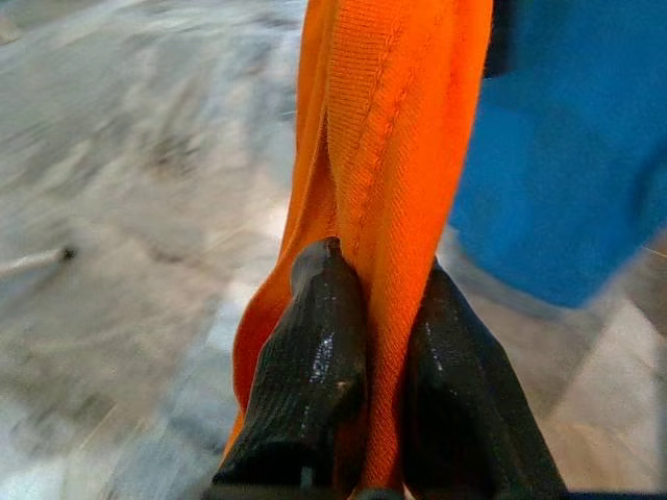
The spot at pixel (191,215) — depth?
a: 98 centimeters
b: 201 centimeters
Answer: a: 98 centimeters
How far is the spot at pixel (41,256) from where the picture was taken?
a: 187 centimeters
b: 87 centimeters
c: 401 centimeters
d: 860 centimeters
Answer: b: 87 centimeters
Which is at a greater distance from the camera, the spot at pixel (154,292) or the spot at pixel (195,407)?
a: the spot at pixel (154,292)
b: the spot at pixel (195,407)
Answer: a: the spot at pixel (154,292)
